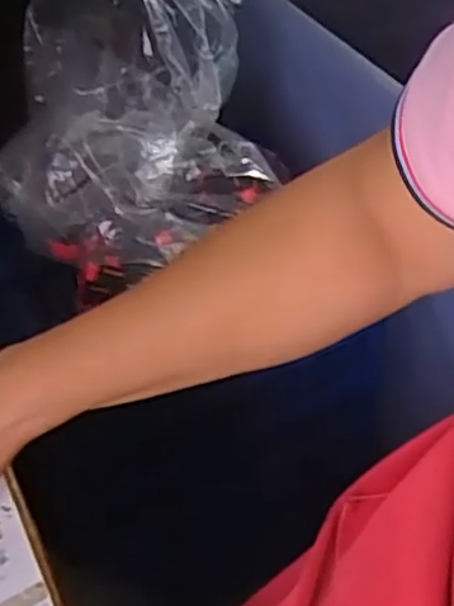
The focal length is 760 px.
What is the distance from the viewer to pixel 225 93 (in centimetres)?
76.4

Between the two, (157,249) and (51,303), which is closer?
(157,249)

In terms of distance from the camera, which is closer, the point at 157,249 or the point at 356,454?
the point at 157,249

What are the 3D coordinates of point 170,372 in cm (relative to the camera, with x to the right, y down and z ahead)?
(-2.7, 3.5, 39.1)

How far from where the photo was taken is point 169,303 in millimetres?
380

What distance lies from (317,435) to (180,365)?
0.42 meters

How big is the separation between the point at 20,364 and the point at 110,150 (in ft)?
1.35

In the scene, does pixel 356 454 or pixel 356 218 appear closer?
pixel 356 218

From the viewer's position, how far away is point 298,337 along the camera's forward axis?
40.1cm

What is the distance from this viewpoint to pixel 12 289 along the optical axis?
2.677 ft

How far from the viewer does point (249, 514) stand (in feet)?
2.61

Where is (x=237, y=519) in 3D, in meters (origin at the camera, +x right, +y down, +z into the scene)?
(0.013, 0.226, 0.794)

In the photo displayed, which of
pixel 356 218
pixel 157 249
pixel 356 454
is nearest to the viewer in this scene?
pixel 356 218

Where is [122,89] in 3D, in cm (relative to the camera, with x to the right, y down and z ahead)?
(-10.8, -22.6, 82.5)

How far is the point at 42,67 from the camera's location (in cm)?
88.0

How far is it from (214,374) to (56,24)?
595 mm

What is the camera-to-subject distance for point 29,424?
14.36 inches

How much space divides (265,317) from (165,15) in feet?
1.58

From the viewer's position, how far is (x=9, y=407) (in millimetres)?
364

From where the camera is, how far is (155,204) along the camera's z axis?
0.70 metres

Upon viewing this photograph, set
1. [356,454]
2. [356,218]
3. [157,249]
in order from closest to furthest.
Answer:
[356,218], [157,249], [356,454]

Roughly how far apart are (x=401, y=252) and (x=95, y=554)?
1.747 ft

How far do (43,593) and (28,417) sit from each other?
0.09 m
